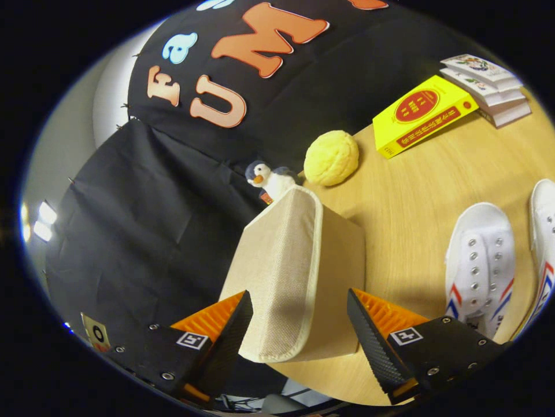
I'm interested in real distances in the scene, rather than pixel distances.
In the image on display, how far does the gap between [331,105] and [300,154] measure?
342 mm

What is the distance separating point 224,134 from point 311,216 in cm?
87.5

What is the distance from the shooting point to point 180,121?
89.1 cm

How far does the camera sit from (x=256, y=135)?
33.73 inches

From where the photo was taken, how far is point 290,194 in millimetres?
265

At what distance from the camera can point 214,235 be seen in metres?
1.073

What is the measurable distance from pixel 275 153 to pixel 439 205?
0.822 metres

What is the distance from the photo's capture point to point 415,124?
0.837 ft

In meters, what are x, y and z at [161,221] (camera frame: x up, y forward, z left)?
(-0.075, 0.928, 0.658)

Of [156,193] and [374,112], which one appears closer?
[374,112]

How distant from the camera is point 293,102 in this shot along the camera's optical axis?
2.029 feet

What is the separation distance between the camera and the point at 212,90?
0.650 m

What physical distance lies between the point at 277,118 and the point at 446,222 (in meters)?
0.740

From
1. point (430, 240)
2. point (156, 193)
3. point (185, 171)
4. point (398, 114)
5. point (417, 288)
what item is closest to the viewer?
point (417, 288)

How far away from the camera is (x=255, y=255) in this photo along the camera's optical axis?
0.257 metres

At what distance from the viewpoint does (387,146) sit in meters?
0.339

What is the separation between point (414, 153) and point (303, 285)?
1.184 feet

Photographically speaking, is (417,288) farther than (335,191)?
No

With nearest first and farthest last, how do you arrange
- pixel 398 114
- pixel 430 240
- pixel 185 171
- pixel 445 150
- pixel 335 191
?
1. pixel 430 240
2. pixel 445 150
3. pixel 398 114
4. pixel 335 191
5. pixel 185 171

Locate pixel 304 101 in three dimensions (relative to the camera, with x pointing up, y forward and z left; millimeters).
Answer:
(461, 599, -87)

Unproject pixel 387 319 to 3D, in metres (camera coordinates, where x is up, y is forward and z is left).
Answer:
(-0.076, 0.079, -0.063)

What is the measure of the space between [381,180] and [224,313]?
389 millimetres

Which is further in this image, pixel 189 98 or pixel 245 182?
pixel 245 182
